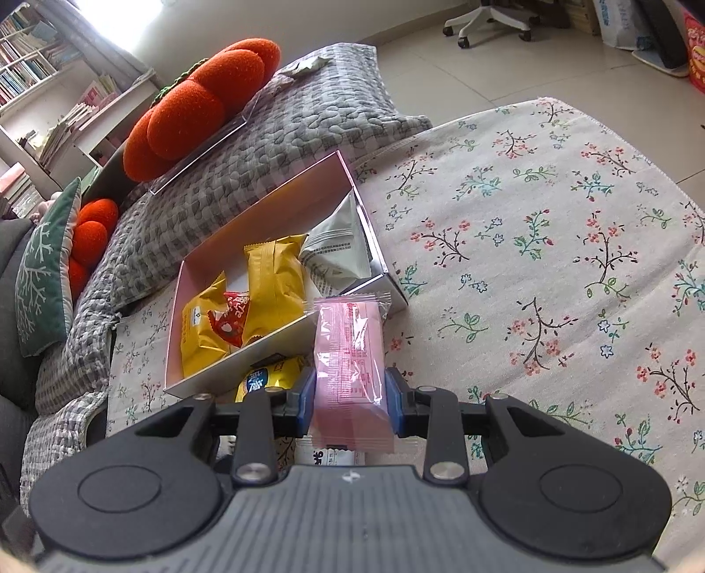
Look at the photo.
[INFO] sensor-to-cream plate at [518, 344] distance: no cream plate in view
[INFO] less depth (point [302, 401] vs the flower-print bed cover at [550, 246]): point [302, 401]
[INFO] further back: the pink wafer pack or point [594, 199]: point [594, 199]
